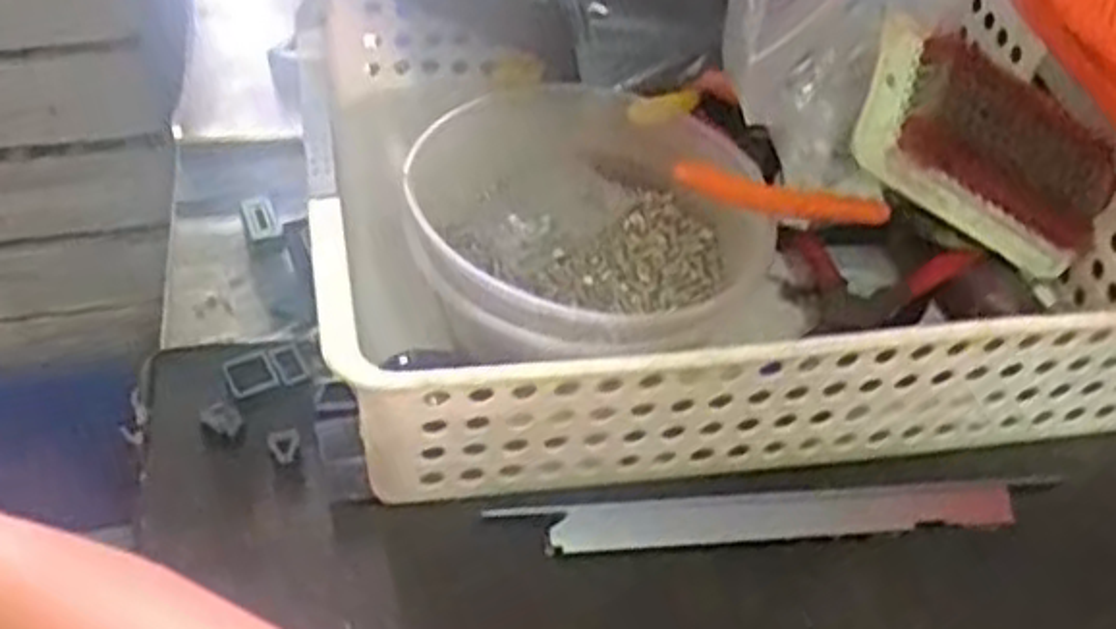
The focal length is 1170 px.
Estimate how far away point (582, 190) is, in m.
0.45
